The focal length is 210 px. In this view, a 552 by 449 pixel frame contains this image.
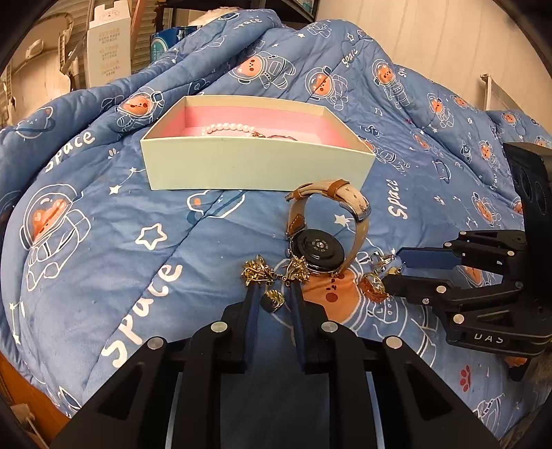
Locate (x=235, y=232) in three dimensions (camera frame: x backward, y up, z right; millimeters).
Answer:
(-145, 0, -28)

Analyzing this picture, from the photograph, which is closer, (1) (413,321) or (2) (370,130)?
(1) (413,321)

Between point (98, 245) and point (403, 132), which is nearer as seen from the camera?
point (98, 245)

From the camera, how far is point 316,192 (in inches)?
4.72

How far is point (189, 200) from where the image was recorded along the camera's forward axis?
0.157 meters

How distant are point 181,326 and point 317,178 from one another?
154mm

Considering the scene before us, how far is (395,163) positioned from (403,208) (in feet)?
0.373

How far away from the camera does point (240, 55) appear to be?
1.029 feet

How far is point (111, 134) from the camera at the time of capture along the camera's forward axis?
184mm

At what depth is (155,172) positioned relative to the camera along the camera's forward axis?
5.84 inches

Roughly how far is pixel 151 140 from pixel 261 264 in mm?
121

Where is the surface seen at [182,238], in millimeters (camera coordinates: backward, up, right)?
(-133, -4, -62)

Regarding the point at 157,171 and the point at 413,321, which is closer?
the point at 413,321

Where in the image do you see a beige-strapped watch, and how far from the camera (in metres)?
(319, 249), 0.142 metres

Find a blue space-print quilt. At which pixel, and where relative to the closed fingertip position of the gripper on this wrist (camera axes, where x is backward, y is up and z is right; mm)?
[102, 241], offset (20, 28, -120)

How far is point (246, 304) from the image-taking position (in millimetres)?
97

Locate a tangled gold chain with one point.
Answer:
(257, 272)

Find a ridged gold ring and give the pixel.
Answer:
(272, 301)

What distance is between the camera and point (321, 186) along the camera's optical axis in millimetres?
117

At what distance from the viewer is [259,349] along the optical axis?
9.4 cm

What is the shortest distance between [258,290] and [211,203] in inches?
3.35
